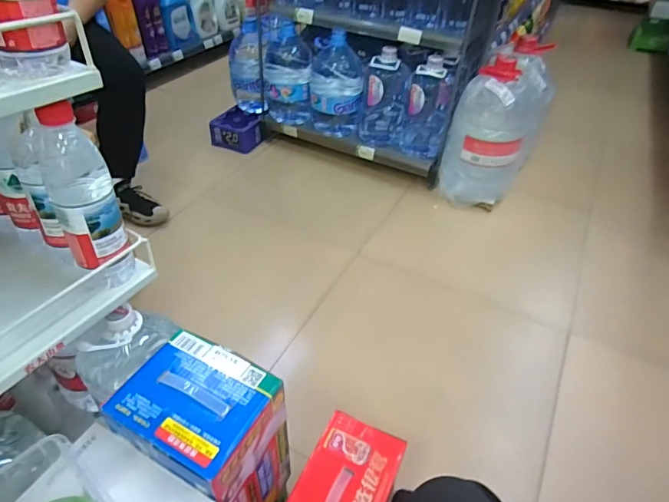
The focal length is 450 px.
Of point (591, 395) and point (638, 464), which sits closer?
point (638, 464)

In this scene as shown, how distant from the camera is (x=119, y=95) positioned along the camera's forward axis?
1.38 m

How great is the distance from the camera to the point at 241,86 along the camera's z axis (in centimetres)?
190.7

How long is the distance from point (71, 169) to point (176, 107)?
6.727 feet

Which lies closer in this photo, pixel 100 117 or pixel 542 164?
pixel 100 117

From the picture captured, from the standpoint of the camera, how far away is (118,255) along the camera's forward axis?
0.54 metres

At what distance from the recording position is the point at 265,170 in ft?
5.82

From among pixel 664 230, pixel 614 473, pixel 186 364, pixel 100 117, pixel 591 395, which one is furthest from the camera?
pixel 664 230

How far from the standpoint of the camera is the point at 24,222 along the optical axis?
0.58 meters

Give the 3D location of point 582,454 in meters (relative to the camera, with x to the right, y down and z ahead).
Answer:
(0.563, 0.462, 1.018)

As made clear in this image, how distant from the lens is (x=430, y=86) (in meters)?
1.50

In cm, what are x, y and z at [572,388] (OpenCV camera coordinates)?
(58.8, 34.0, 110.9)

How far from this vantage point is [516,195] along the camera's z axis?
164.8 centimetres

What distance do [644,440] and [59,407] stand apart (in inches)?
48.71

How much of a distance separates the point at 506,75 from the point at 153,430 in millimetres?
1374

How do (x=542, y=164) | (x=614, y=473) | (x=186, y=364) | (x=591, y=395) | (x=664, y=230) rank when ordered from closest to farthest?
1. (x=186, y=364)
2. (x=614, y=473)
3. (x=591, y=395)
4. (x=664, y=230)
5. (x=542, y=164)

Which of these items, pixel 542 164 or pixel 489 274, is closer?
pixel 489 274

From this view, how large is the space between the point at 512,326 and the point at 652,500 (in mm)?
468

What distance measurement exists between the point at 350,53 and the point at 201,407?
1378 millimetres

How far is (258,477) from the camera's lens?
608mm

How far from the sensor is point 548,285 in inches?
51.36

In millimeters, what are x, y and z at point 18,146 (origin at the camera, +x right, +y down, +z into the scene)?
(-345, -114, 490)

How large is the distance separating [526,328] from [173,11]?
2.36 meters
